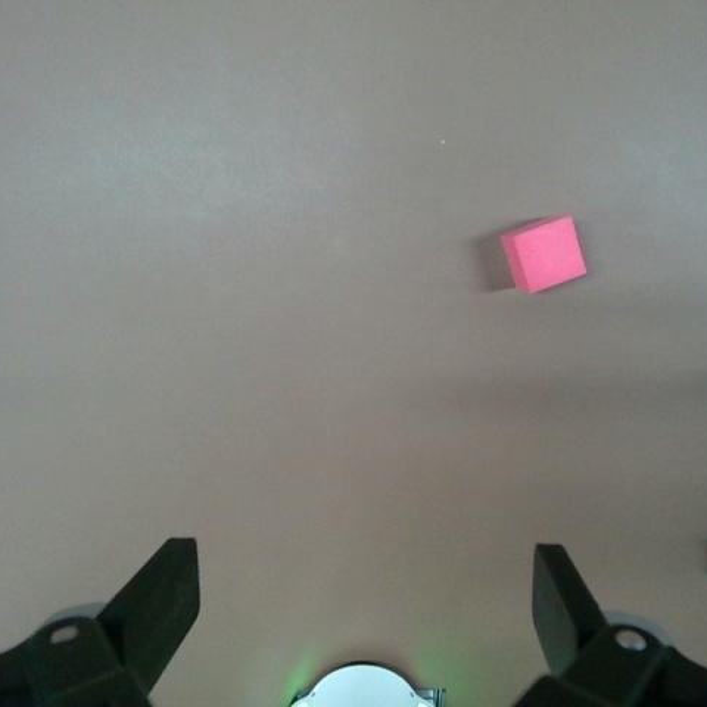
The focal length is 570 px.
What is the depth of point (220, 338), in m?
0.623
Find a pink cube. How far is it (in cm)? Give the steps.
Location: (542, 251)
Edge pixels: (534, 222), (555, 285)
Size in the image = √((555 - 534)² + (285 - 222)²) = 66 px
True size ≈ 6.5 cm
Depth = focal length × true size / size in the image = 570 × 6.5 / 66 = 56.1 cm
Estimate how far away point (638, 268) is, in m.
0.622
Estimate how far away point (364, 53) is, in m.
0.562
